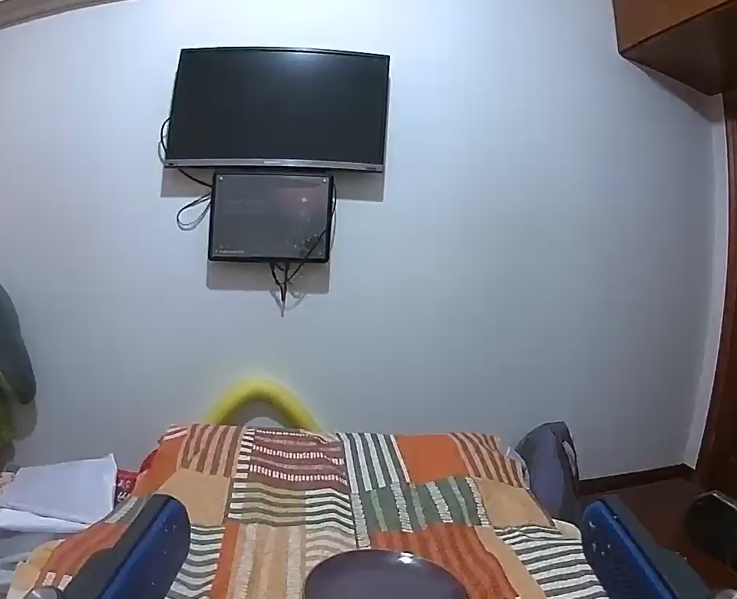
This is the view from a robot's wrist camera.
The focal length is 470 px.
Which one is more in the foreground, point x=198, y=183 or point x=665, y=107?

Point x=198, y=183.

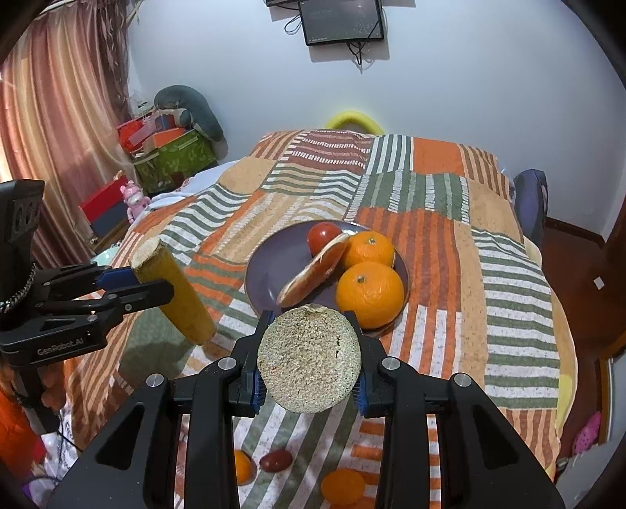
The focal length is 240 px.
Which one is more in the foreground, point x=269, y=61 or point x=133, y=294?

Point x=133, y=294.

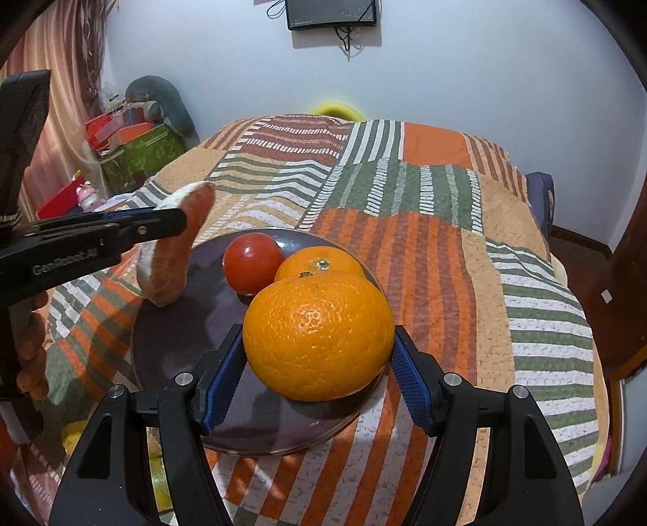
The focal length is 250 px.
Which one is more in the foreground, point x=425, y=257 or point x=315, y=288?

Point x=315, y=288.

